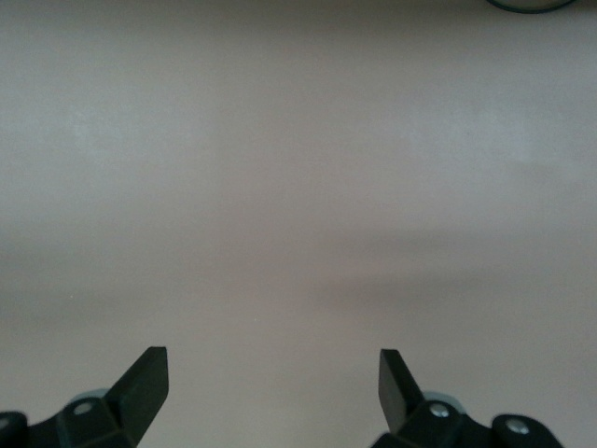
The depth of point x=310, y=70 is 52.2cm.
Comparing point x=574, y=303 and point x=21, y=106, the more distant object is point x=574, y=303.
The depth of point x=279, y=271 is 56.3cm.
